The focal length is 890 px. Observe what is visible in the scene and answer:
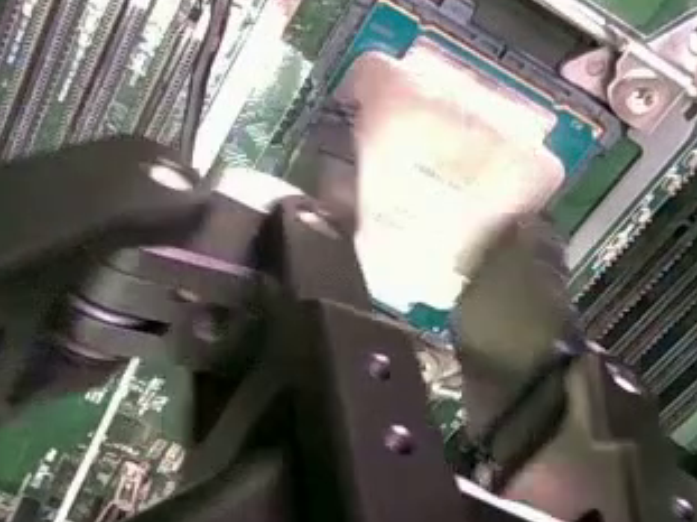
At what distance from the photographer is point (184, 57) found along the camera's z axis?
0.153 metres

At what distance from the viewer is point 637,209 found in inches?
6.52

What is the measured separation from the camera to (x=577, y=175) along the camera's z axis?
16.0cm

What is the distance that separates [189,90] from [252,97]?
0.011 m

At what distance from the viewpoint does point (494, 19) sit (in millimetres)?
147

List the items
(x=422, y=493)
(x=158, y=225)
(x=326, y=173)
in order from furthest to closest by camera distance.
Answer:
1. (x=326, y=173)
2. (x=158, y=225)
3. (x=422, y=493)

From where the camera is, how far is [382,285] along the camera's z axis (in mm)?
170

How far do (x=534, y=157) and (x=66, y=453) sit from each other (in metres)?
0.132

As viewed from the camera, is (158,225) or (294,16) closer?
(158,225)

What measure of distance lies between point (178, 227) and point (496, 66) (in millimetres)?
69

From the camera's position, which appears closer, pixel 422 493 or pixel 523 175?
pixel 422 493

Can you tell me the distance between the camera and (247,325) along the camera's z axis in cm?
10.7

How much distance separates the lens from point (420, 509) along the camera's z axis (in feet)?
0.237

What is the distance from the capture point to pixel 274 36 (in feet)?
0.495

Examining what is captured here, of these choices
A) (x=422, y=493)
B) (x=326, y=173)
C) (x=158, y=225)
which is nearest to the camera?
(x=422, y=493)

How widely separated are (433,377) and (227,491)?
115 millimetres

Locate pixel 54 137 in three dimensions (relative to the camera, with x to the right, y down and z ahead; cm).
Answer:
(-5.3, -2.2, 16.2)

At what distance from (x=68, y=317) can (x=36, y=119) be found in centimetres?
7.2

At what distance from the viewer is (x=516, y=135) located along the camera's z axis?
0.151 meters

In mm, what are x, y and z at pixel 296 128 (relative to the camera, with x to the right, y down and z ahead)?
(-9, -23, 159)

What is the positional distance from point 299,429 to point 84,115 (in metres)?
0.097

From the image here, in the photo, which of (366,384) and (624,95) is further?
(624,95)

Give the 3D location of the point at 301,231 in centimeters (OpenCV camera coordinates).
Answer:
(-0.6, -0.4, 10.8)
